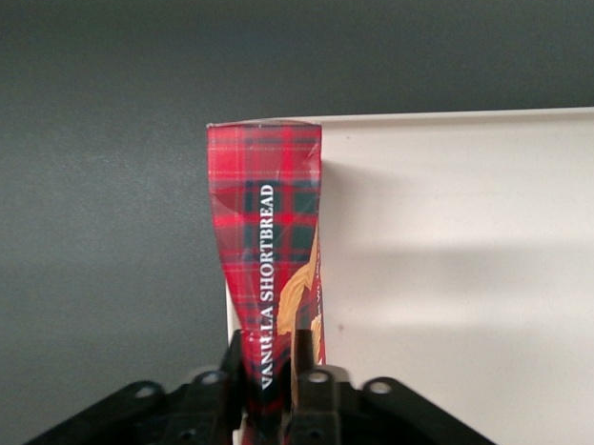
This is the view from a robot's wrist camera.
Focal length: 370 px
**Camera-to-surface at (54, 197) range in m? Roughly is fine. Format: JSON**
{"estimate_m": 0.23}

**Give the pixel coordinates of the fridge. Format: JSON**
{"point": null}

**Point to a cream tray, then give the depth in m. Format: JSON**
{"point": [457, 270], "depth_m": 0.23}

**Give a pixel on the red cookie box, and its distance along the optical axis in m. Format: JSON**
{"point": [267, 252], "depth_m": 0.13}

